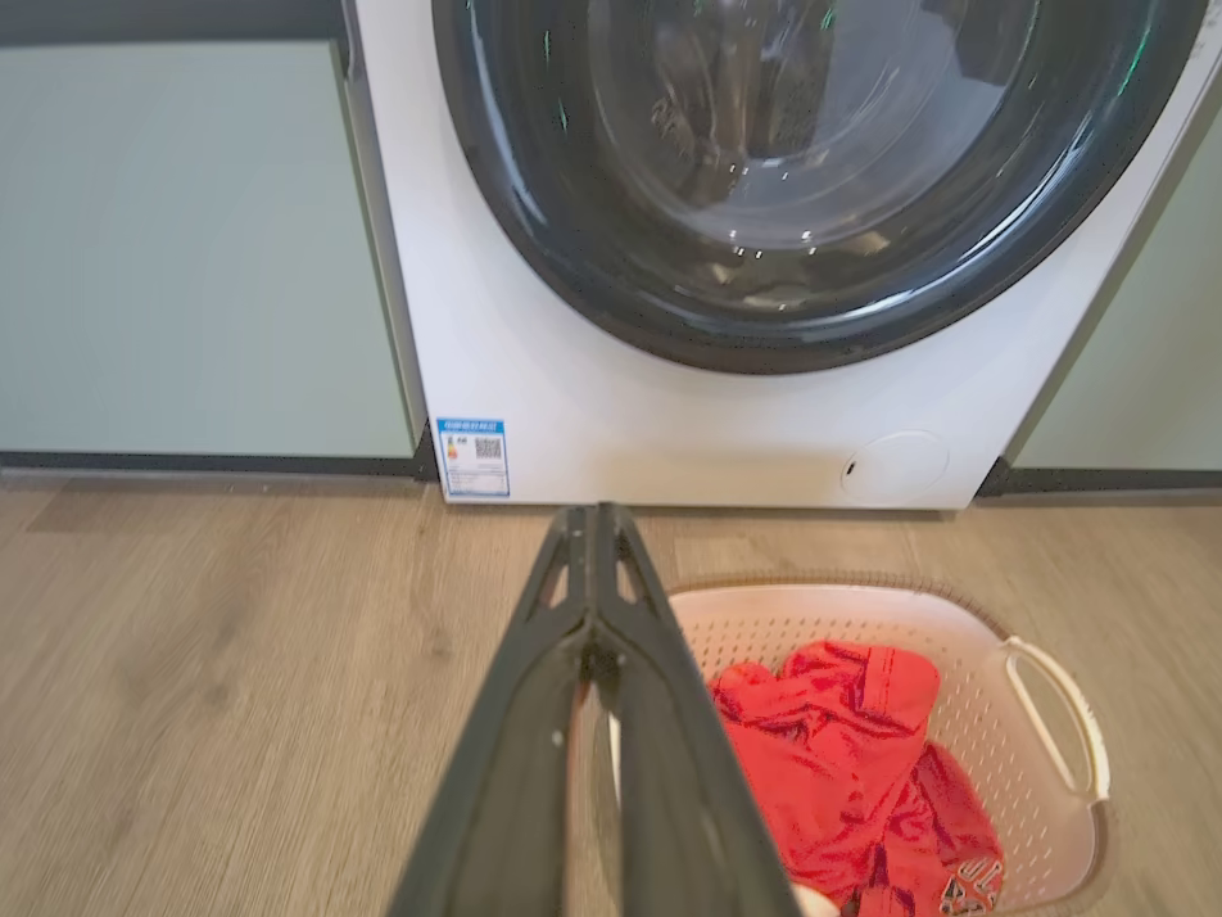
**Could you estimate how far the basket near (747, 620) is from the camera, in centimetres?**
50.7cm

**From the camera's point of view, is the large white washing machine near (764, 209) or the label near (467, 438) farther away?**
The label

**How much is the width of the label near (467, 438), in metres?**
0.067m

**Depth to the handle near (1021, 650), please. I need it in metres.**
0.435m

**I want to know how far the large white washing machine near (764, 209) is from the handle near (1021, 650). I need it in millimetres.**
375mm

